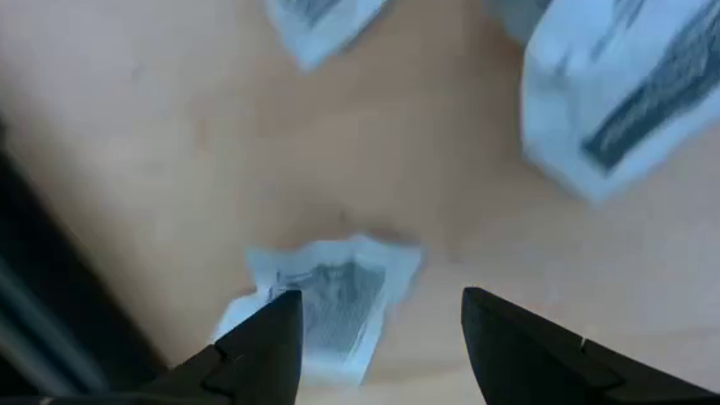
How much lateral travel brings the tool tip in line with the small white packet at (318, 19), in mm? -> Left: 15 mm.
Tell me how far into the scene the small white packet at (318, 19) sits, measured from the camera. Give it in mm. -> Around 83 mm.
Teleop question: on the wrist feed, do I drive up or down to aim at the small white packet at (318, 19)? -> Up.
